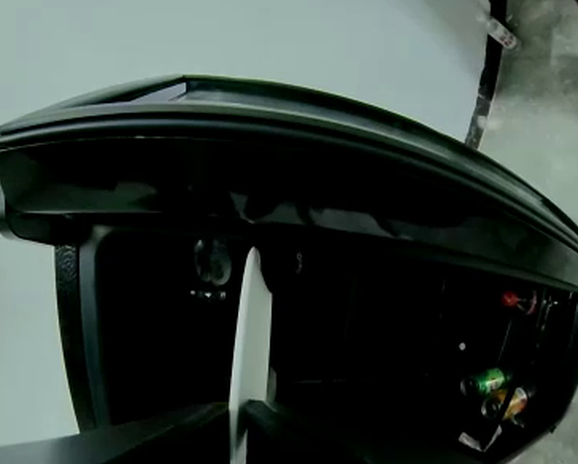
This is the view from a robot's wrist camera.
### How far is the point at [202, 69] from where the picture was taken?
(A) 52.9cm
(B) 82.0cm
A

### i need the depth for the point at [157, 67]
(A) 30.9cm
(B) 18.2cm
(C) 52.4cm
C

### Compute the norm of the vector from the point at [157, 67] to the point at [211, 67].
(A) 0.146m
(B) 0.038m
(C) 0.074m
A

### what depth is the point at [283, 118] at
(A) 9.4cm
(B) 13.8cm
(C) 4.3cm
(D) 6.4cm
A

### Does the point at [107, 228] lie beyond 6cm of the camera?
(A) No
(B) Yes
B

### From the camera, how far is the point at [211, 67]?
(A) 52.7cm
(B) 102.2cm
A

